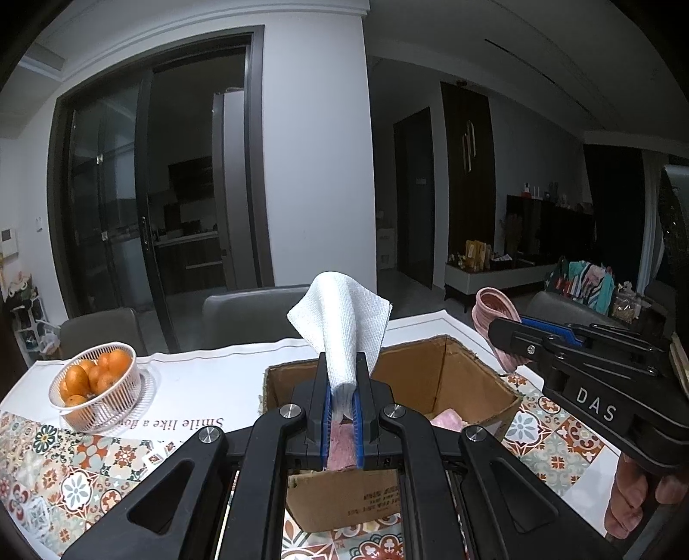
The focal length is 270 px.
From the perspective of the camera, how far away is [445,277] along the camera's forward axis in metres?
2.551

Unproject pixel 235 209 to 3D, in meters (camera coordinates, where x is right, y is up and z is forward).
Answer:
(-0.602, 0.473, 1.368)

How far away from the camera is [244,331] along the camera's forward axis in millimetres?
635

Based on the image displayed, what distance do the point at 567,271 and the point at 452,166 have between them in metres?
1.622

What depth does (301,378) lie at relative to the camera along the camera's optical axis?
11.33 inches

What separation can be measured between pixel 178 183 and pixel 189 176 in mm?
174

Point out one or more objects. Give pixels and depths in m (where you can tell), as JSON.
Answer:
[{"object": "patterned tablecloth", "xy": [52, 465]}, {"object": "folded white cloth", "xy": [342, 332], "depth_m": 0.106}, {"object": "white wire basket", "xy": [97, 388]}, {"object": "open cardboard box", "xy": [452, 379], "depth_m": 0.313}]

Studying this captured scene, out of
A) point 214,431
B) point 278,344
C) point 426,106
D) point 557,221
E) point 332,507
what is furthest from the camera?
point 557,221

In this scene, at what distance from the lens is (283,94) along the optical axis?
107.5 cm

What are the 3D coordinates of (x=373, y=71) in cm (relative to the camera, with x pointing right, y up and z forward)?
(31.3, 214.7, 189.3)

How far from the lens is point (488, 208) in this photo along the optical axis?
2.422 meters

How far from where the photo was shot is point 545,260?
255.3cm

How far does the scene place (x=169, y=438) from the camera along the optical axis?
0.320 metres

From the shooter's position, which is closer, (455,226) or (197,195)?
(455,226)

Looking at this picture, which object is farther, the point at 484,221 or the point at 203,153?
the point at 203,153

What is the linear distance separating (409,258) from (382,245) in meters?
0.426

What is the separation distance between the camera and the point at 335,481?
0.518 feet

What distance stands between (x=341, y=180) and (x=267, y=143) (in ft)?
1.447
